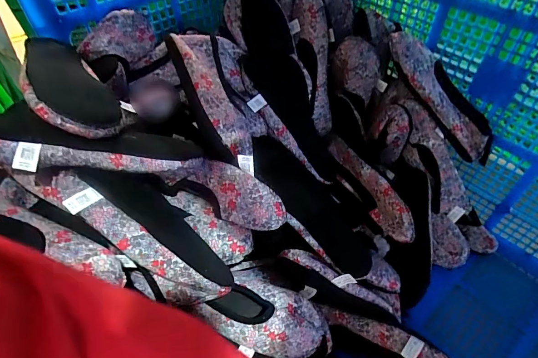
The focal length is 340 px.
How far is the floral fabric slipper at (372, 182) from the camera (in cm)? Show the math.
Opposite edges: (330, 134), (411, 241)
Actual size across the line of sight ~ 24.1 cm
Apparent size = sqrt((411 - 330)**2 + (241 - 134)**2) = 134 px
Depth = focal length * actual size / apparent size = 340 * 24.1 / 134 = 61.1 cm
